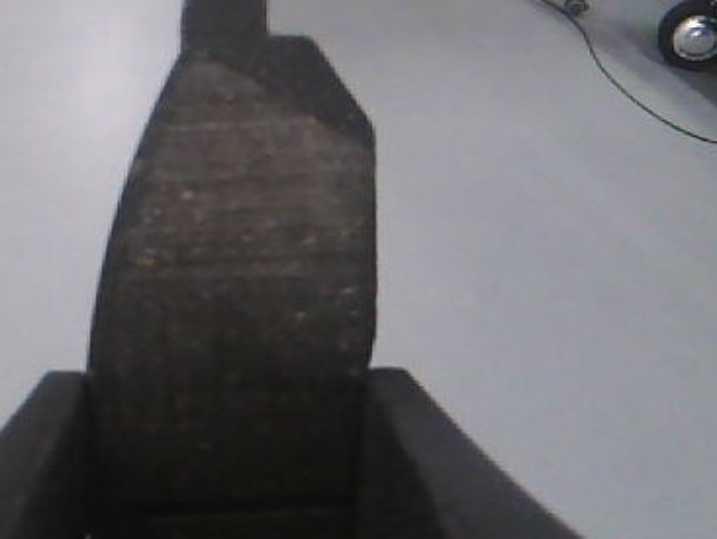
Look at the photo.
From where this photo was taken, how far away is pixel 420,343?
168.0 centimetres.

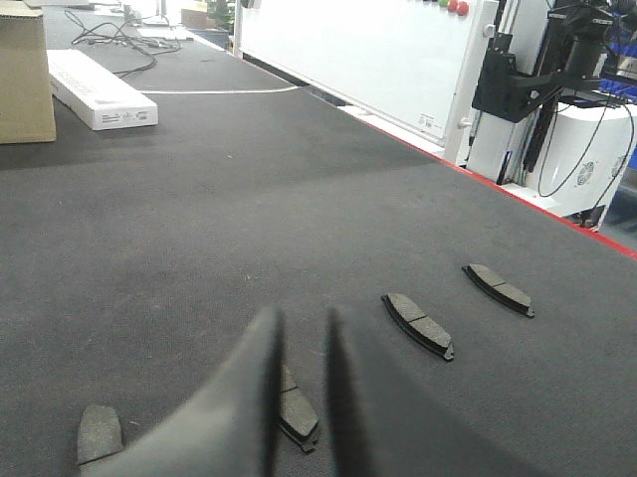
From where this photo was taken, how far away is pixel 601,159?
173.0 centimetres.

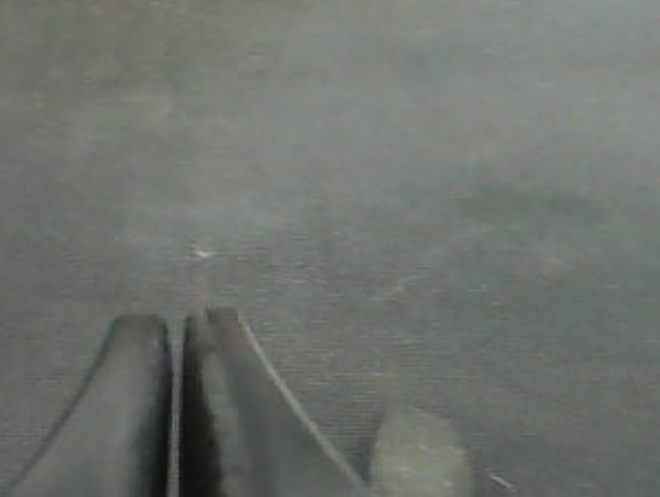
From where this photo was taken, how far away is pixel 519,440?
40.0 centimetres.

